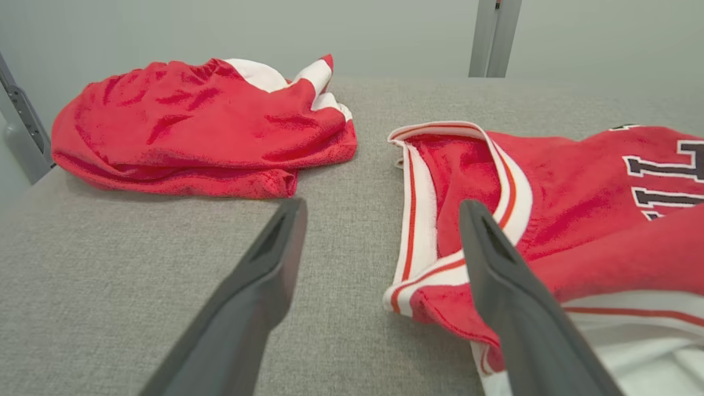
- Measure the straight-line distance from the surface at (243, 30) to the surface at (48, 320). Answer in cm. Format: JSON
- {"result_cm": 65.1}
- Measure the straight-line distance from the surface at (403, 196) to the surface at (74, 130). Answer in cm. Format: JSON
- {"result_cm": 25.0}
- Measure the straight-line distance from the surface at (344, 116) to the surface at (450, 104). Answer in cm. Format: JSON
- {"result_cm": 12.3}
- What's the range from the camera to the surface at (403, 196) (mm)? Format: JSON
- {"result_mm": 265}
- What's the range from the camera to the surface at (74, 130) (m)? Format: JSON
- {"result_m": 0.290}
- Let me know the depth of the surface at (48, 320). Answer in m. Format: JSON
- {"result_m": 0.207}
